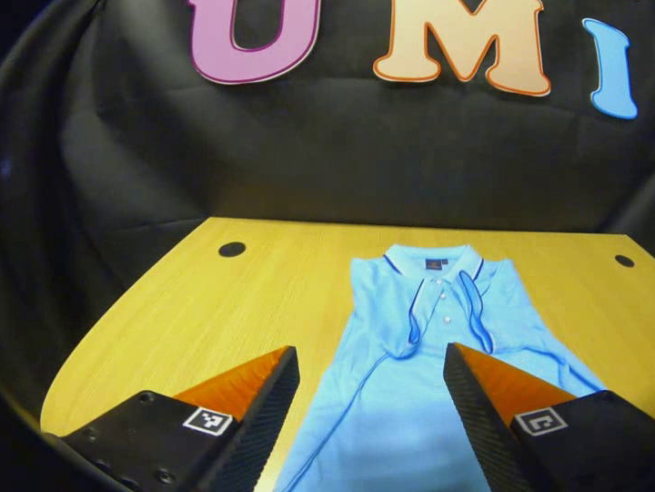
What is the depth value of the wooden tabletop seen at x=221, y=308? roughly 0.390 m
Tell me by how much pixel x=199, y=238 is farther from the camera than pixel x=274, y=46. roughly 0.189 m
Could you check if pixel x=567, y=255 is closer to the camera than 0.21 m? nope
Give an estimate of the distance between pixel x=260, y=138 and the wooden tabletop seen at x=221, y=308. roughly 0.345 m
